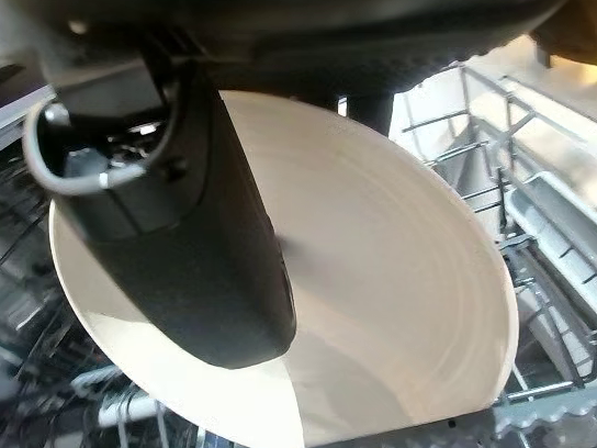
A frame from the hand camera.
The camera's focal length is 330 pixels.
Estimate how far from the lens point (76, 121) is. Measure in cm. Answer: Point (76, 121) sits about 5.5 cm away.
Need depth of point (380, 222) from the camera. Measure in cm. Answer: Its depth is about 11.5 cm.
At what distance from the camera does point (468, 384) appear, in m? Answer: Maybe 0.141 m.
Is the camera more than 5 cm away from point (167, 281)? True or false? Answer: true
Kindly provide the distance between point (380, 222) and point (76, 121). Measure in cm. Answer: I'd say 9.0 cm.
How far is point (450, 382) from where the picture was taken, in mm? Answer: 145 mm or so.
